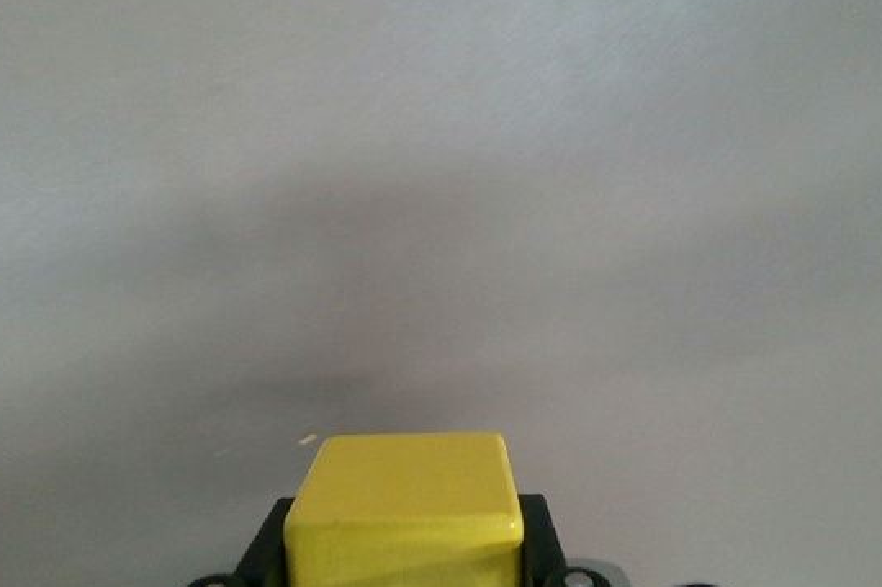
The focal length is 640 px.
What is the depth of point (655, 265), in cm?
29.8
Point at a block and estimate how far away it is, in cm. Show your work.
Location: (403, 546)
Edge pixels: (287, 559), (521, 559)
Size in pixels = 521 - 287 = 234 px
Actual size: about 4.9 cm
Distance = focal length * actual size / size in pixels = 640 * 4.9 / 234 = 13.4 cm
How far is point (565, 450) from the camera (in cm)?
32.4
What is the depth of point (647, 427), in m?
0.321
